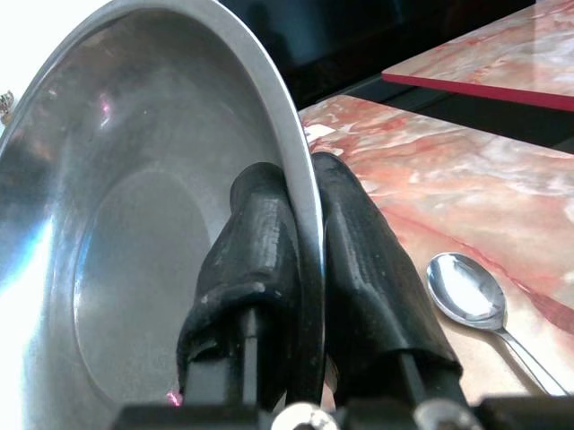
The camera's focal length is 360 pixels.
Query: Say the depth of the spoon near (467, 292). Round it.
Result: ~0.21 metres
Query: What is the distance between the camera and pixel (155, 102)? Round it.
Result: ~0.15 metres
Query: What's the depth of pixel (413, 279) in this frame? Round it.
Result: ~0.06 metres
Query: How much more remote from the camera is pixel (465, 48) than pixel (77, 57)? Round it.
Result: ~0.55 metres
